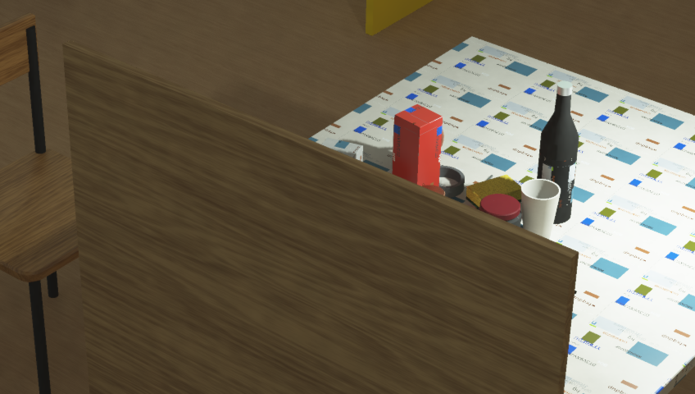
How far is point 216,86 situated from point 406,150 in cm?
238.7

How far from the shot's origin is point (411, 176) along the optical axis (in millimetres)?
3490

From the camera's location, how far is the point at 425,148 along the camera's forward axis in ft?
11.349

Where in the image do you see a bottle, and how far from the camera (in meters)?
(560,151), 3.426 meters

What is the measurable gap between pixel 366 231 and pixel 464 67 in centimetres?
136.9

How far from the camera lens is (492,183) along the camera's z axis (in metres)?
3.585

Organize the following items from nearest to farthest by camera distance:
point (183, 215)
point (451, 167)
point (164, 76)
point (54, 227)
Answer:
point (183, 215), point (451, 167), point (54, 227), point (164, 76)

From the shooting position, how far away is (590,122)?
152.34 inches

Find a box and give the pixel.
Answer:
(417, 145)

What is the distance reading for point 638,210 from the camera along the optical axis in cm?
356.7

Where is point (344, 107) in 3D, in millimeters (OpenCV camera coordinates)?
(-9, -294, 5676)

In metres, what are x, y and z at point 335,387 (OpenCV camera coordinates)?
(-0.021, 0.329, 2.994)

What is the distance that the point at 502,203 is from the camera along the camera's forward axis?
3.406m

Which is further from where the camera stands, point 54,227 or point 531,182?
point 54,227

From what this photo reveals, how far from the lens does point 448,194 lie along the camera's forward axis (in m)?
3.589

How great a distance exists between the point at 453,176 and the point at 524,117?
0.319 metres

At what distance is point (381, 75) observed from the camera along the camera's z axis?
5.866 metres

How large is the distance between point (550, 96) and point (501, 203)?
2.077 ft

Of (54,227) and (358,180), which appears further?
(54,227)
